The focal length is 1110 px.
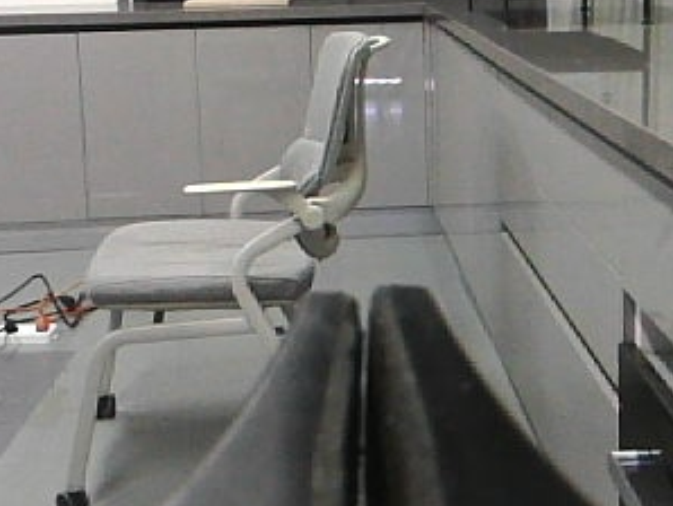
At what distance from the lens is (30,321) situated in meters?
3.155

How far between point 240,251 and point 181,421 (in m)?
0.608

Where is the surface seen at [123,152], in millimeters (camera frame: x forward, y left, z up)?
(3732, 711, 335)

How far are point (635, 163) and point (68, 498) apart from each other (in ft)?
4.313

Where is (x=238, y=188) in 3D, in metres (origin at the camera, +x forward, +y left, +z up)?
(1.994, 0.175, 0.114)

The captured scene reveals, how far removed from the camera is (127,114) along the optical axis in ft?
12.108

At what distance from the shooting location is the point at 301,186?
2093 millimetres

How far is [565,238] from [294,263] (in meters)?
0.601

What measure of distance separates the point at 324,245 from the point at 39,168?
6.261 ft

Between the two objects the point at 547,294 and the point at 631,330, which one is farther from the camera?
the point at 547,294

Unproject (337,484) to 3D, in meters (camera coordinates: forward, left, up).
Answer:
(0.084, 0.000, -0.016)

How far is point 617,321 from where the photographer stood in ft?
4.773

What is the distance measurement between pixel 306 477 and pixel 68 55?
371.1cm

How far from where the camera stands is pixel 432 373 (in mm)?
100

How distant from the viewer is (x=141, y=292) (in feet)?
6.927

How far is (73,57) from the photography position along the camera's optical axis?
11.913ft

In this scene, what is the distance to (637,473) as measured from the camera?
1383mm

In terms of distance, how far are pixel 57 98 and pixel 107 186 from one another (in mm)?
336

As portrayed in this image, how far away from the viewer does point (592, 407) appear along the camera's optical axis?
5.548 feet
